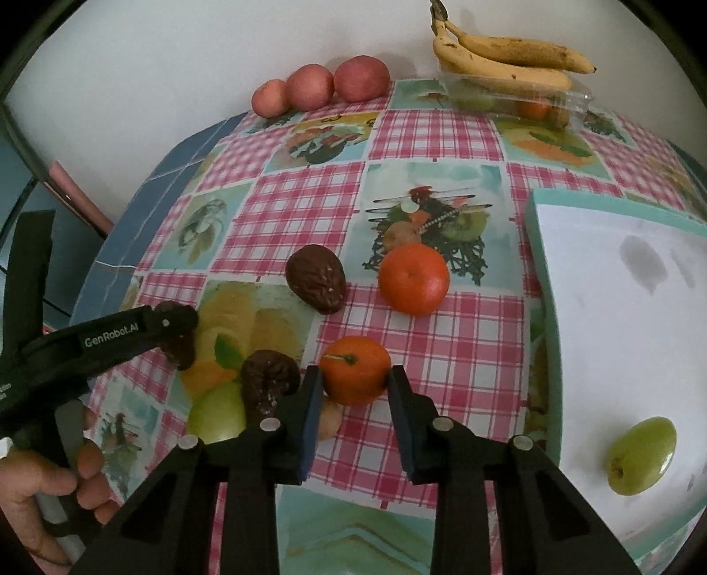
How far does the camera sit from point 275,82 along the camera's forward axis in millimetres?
315

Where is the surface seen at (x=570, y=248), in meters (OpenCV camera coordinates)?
(0.148, -0.038, 0.138)

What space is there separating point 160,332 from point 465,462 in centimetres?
17.6

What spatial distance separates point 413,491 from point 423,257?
0.401 feet

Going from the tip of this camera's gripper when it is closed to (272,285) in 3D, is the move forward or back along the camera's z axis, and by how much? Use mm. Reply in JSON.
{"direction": "forward", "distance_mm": 65}

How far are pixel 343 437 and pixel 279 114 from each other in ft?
1.489

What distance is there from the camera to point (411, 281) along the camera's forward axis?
13.5 cm

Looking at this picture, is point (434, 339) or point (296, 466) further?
point (434, 339)

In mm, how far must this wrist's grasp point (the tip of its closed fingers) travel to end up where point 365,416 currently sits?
27

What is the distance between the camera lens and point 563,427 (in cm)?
8.2

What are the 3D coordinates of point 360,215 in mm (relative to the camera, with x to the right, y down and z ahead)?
(6, -68, 201)

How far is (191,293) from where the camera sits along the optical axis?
0.220m

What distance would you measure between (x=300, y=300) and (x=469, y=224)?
129 mm

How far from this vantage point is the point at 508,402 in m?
0.120

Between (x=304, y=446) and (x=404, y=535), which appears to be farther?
(x=404, y=535)

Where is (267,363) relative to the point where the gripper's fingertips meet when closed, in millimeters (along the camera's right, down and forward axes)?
(-46, -5, 8)

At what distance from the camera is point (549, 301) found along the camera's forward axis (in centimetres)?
11.0

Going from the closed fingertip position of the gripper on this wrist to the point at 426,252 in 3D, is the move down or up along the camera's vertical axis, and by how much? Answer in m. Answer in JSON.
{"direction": "up", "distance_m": 0.063}

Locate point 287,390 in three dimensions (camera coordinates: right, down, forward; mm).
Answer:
(-34, 46, 136)

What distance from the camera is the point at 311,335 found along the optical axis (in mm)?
169

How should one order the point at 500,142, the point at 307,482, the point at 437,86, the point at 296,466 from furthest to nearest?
the point at 437,86 → the point at 500,142 → the point at 307,482 → the point at 296,466

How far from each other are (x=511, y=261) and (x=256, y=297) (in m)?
0.181

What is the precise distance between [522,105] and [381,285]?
0.280 metres

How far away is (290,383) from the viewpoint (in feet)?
0.455

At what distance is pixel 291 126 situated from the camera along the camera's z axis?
1.022 ft

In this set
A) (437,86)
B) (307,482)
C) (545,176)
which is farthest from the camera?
(437,86)
